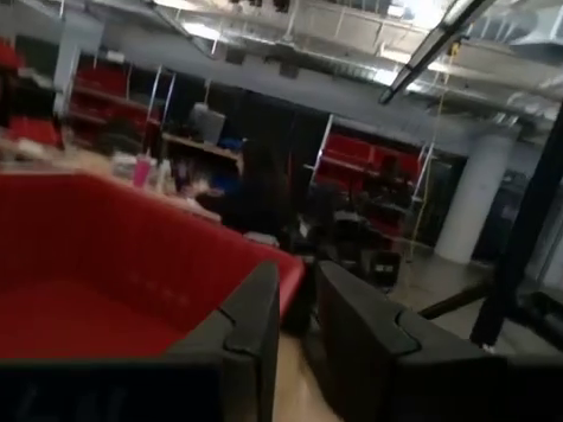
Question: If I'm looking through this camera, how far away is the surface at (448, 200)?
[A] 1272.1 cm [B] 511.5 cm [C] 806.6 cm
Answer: B

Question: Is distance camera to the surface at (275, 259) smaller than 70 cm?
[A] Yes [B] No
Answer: A

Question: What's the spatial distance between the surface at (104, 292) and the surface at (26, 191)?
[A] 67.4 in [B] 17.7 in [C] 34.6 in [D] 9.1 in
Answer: D

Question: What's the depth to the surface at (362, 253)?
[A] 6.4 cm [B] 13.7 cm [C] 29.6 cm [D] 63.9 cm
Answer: D

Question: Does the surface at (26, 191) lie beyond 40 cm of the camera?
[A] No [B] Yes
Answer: B

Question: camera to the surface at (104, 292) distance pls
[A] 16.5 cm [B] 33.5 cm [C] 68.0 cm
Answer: C

